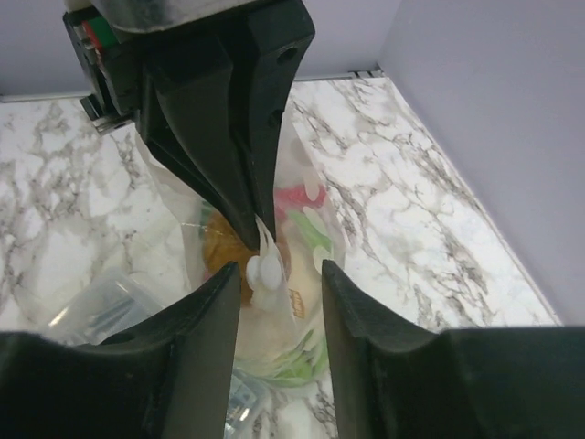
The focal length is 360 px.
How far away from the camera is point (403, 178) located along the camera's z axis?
553 millimetres

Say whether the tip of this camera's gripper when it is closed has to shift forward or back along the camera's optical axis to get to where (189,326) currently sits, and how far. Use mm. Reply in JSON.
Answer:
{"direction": "back", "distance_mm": 68}

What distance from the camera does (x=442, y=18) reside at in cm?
56.1

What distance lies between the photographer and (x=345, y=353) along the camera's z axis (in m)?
0.07

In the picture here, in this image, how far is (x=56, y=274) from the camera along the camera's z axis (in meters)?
0.38

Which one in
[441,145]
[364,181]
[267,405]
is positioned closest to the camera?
[267,405]

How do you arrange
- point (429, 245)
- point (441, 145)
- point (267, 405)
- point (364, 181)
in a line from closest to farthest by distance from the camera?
point (267, 405) → point (429, 245) → point (364, 181) → point (441, 145)

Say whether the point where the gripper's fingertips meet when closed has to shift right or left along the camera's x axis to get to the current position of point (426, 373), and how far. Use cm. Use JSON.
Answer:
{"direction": "right", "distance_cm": 2.0}

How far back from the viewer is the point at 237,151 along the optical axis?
0.15 metres

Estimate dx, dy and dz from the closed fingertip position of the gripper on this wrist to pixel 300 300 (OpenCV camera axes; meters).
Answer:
(0.009, 0.031, 0.081)

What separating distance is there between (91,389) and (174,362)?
0.80 inches

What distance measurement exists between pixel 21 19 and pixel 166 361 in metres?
0.61

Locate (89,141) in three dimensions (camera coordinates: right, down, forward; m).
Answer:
(-0.281, -0.109, 0.485)

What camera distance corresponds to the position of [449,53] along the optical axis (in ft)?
1.85

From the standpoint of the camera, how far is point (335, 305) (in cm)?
9.8

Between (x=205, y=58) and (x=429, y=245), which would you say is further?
(x=429, y=245)

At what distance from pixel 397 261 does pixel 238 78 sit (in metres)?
0.39

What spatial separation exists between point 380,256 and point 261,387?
0.720 feet

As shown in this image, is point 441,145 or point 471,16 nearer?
point 471,16

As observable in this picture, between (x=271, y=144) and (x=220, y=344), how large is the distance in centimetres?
8.4

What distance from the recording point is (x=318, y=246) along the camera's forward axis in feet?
0.86

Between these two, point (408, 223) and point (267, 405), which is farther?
point (408, 223)

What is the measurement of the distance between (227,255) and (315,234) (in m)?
0.08

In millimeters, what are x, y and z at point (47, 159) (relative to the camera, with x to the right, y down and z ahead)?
(-320, -80, 458)

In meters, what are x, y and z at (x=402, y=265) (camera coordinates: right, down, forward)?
(0.140, 0.058, 0.468)

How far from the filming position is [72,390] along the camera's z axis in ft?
0.14

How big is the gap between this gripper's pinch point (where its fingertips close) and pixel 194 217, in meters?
0.10
